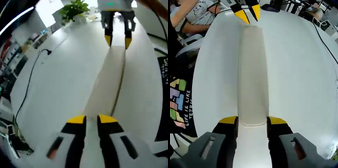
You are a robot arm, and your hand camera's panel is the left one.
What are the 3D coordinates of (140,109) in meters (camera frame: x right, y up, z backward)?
(0.129, -0.061, -0.125)

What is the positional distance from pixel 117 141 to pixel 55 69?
0.332 meters

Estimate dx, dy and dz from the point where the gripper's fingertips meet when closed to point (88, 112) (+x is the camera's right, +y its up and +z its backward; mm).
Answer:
(-5, -5, -6)

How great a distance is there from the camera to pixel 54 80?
279 mm

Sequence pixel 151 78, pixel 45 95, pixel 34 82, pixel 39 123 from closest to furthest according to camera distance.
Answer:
1. pixel 151 78
2. pixel 39 123
3. pixel 45 95
4. pixel 34 82

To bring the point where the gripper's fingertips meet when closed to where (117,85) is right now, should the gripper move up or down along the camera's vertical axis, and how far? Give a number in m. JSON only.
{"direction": "up", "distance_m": 0.044}

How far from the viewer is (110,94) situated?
14.3cm

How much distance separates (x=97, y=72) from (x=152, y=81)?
17.1 cm

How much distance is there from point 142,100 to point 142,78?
63 mm

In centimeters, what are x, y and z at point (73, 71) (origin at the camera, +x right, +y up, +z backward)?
(-3.7, 4.3, -25.8)

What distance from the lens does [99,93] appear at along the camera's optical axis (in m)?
0.153

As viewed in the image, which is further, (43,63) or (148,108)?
(43,63)

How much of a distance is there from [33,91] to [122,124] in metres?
0.393

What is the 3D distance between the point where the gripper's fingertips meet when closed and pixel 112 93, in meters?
0.057

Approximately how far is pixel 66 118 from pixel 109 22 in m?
0.296

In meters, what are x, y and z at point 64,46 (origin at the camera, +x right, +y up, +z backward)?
(-0.127, 0.230, -0.406)

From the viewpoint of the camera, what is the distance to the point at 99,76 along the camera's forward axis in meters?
0.175

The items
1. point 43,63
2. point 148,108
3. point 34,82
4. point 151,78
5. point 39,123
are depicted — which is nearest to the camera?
point 148,108

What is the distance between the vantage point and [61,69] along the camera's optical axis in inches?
11.54

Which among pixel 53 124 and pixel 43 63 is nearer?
pixel 53 124

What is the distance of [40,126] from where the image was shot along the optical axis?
200mm

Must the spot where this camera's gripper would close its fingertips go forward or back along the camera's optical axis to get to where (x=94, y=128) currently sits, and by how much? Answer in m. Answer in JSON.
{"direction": "forward", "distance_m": 0.023}

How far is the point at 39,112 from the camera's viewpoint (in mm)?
232

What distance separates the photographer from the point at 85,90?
204mm

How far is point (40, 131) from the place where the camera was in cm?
19.1

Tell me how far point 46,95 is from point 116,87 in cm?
24.7

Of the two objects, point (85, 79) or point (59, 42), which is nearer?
point (85, 79)
